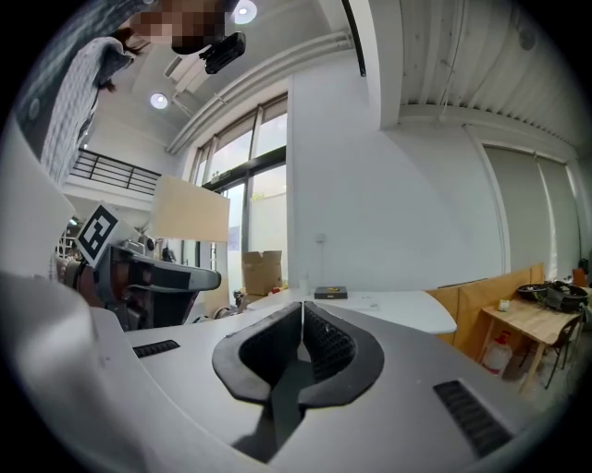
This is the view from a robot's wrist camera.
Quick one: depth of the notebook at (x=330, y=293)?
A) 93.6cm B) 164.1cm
A)
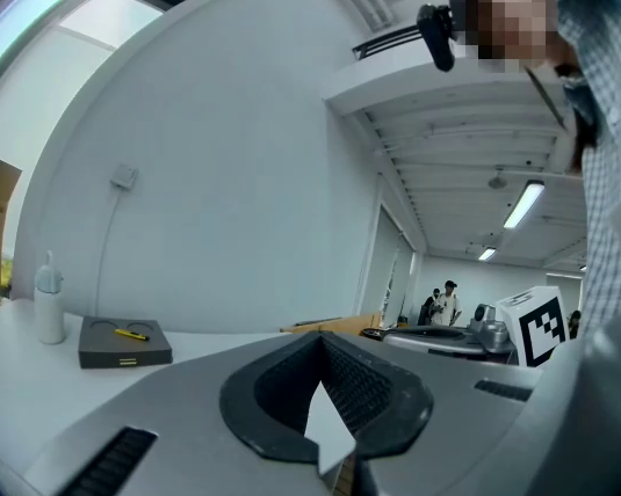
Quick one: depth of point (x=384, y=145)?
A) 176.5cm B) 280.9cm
A)
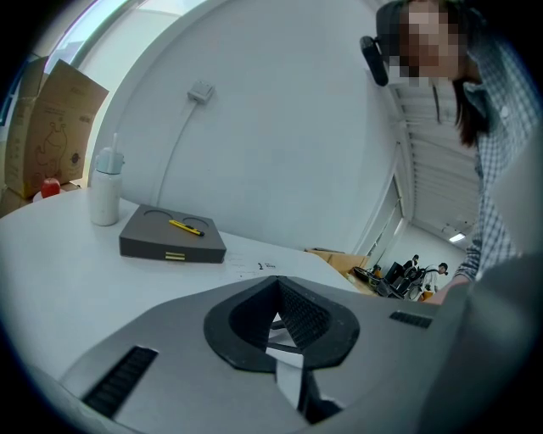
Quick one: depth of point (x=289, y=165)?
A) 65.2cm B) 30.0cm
A)
